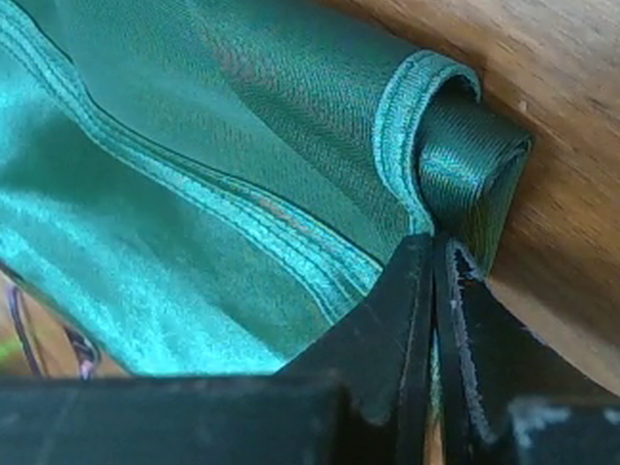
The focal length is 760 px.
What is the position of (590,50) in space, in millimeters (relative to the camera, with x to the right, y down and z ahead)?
(43, -28, 110)

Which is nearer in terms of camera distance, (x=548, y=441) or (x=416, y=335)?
(x=548, y=441)

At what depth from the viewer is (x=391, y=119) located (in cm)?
12.8

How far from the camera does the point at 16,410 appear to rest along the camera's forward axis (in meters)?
0.04

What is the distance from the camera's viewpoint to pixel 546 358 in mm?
84

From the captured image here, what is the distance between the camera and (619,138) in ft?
0.37

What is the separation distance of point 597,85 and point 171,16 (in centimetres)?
9.9

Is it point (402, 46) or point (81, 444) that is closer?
point (81, 444)

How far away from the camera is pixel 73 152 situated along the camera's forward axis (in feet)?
0.79

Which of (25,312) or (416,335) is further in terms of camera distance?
(25,312)

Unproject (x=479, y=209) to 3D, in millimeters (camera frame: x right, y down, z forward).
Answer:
(30, -4, 131)

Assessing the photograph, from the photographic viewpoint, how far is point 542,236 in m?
0.14

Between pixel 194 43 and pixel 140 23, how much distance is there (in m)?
0.02

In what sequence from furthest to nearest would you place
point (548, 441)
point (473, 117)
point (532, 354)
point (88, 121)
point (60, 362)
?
point (60, 362)
point (88, 121)
point (473, 117)
point (532, 354)
point (548, 441)

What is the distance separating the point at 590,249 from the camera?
0.13 metres

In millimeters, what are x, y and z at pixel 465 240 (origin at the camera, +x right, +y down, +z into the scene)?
(29, 1, 137)

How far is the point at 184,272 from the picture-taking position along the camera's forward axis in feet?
0.73

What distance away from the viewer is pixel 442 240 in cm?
13.4

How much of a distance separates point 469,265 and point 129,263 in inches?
5.77

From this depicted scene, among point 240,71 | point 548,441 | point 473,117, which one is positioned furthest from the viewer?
point 240,71

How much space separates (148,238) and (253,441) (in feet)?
0.66

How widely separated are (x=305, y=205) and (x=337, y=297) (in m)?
0.02

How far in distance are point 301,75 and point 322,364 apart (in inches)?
2.77
